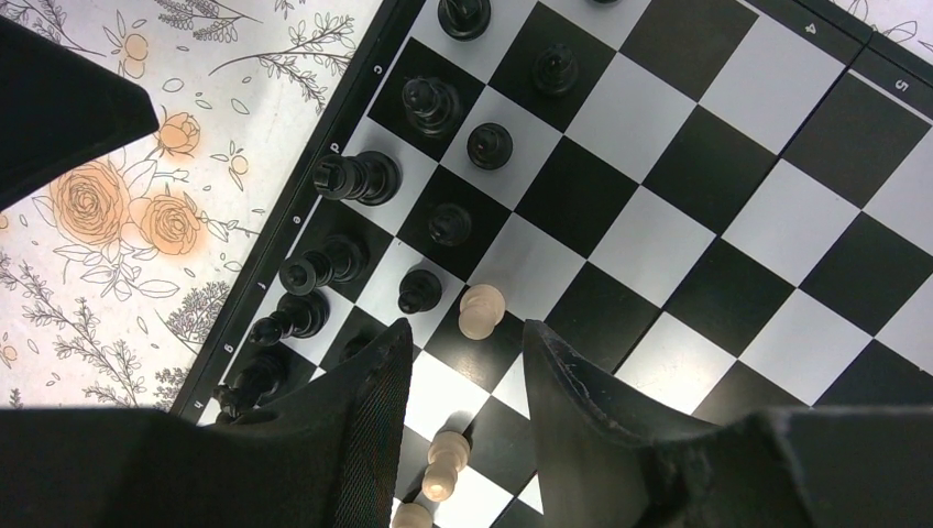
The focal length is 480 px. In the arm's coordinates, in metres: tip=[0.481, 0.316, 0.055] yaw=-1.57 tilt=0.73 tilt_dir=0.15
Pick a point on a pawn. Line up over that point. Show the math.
Pawn: pixel (484, 301)
Spot straight below the gripper: (475, 313)
Gap right in the image ≈ 0.002 m
Gap up in the image ≈ 0.004 m
Image right, in the arm's axes = (cos(yaw), sin(yaw)) = (cos(-1.57), sin(-1.57)) = (0.001, -1.000)
Image up, in the arm's axes = (-sin(yaw), cos(yaw)) = (1.000, 0.001)
Move = gap right × image right + gap up × image up = 0.002 × (0.001, -1.000) + 0.004 × (1.000, 0.001) = (0.004, -0.002) m
New position = tip + move = (0.481, 0.316) + (0.004, -0.002) = (0.485, 0.314) m
Distance to move = √(0.004² + (-0.002)²) = 0.004 m
Already lined up (within 0.02 m)? 0.004 < 0.02, so yes
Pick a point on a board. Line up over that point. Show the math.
Board: pixel (701, 211)
Spot straight below the gripper: (475, 313)
Gap right in the image ≈ 0.076 m
Gap up in the image ≈ 0.035 m
Image right, in the arm's axes = (cos(yaw), sin(yaw)) = (cos(-1.57), sin(-1.57)) = (0.001, -1.000)
Image up, in the arm's axes = (-sin(yaw), cos(yaw)) = (1.000, 0.001)
Move = gap right × image right + gap up × image up = 0.076 × (0.001, -1.000) + 0.035 × (1.000, 0.001) = (0.035, -0.076) m
New position = tip + move = (0.481, 0.316) + (0.035, -0.076) = (0.516, 0.240) m
Distance to move = √(0.035² + (-0.076)²) = 0.084 m
Already lined up (within 0.02 m)? 0.084 ≥ 0.02, so no
